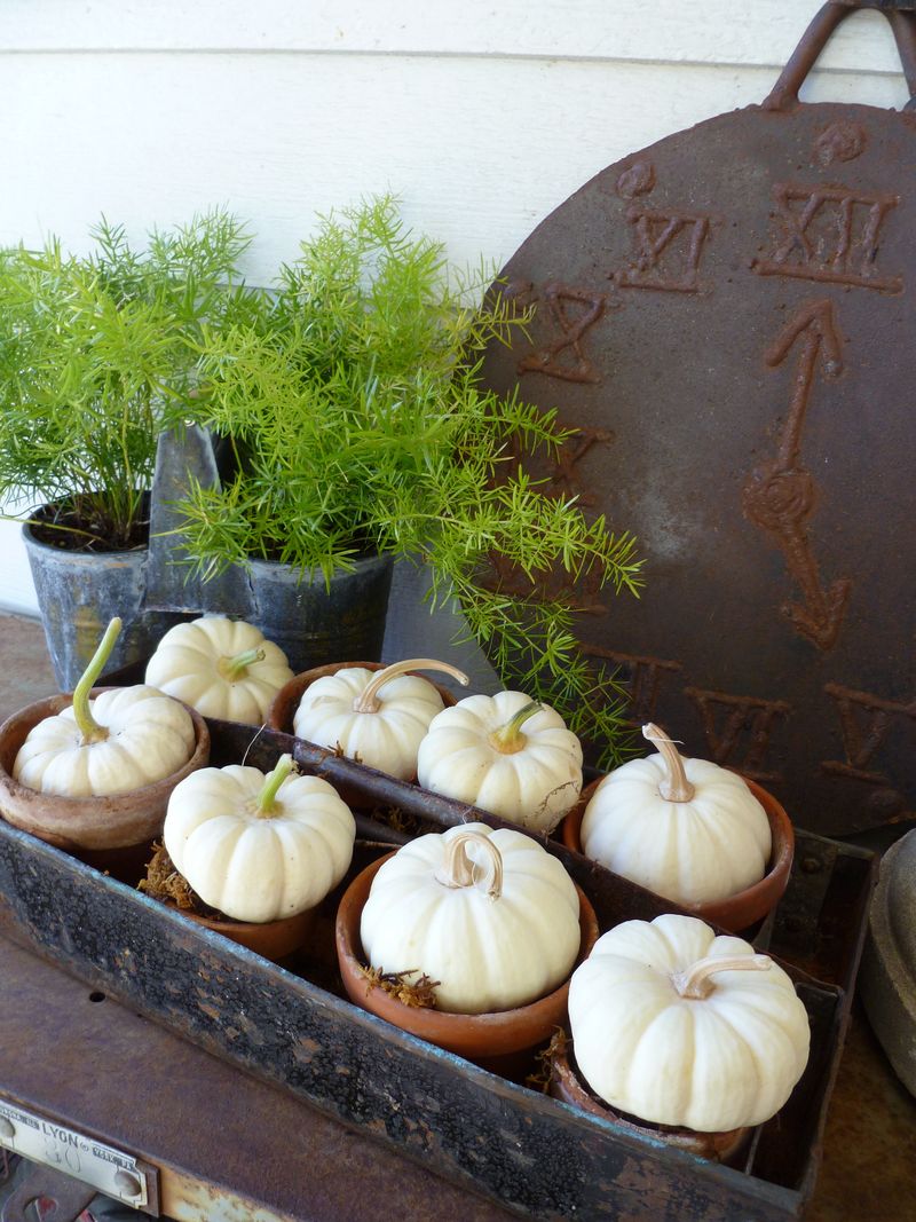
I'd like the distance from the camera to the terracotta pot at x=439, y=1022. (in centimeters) 50.6
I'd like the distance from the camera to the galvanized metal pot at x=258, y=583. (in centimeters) 74.2
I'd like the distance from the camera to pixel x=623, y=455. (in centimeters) 73.9
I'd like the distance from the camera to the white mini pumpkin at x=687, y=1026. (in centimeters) 48.8
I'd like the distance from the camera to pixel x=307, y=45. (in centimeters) 76.8
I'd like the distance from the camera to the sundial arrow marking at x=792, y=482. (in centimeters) 70.6
